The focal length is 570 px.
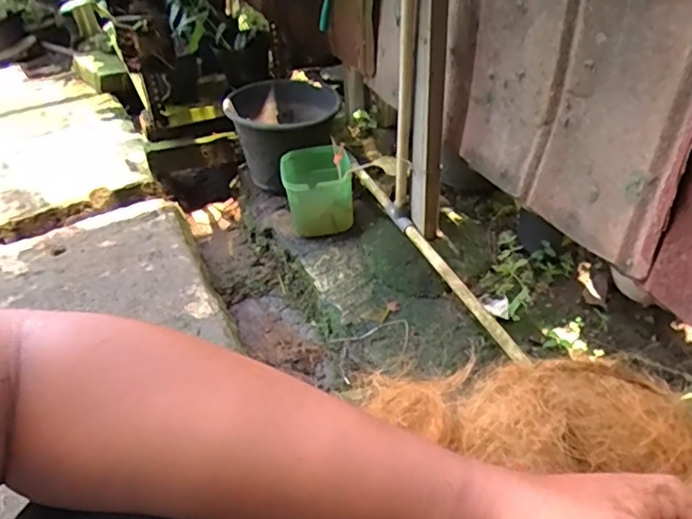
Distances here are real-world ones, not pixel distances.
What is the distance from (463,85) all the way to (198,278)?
639 mm

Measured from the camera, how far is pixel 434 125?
40.21 inches

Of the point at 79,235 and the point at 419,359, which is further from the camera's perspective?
the point at 79,235

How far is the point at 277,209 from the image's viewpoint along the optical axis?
1350 millimetres

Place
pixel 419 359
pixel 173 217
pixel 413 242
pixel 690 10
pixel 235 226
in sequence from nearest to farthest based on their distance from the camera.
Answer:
pixel 690 10 → pixel 419 359 → pixel 413 242 → pixel 173 217 → pixel 235 226

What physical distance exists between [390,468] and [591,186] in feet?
2.108

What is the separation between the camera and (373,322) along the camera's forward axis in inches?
42.17

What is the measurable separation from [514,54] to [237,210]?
860mm

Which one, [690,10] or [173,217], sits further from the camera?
[173,217]

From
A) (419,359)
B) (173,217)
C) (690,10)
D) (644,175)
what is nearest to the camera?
(690,10)

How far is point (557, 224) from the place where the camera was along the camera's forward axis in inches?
33.67

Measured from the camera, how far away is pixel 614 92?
2.360 ft

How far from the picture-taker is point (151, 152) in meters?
1.444

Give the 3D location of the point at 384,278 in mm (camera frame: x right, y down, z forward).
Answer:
(78, 39, 1147)

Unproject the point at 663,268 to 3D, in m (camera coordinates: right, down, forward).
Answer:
(0.397, 0.011, 0.710)

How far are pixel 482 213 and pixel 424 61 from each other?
42.1 cm

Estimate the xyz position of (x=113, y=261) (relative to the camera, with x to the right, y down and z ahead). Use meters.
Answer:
(-0.516, 0.005, 1.258)

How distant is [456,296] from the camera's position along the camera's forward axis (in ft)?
3.436

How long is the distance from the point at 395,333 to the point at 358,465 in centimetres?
77.0

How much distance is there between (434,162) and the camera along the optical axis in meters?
1.049

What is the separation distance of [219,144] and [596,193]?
39.90 inches

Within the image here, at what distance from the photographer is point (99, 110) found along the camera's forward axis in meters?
1.796
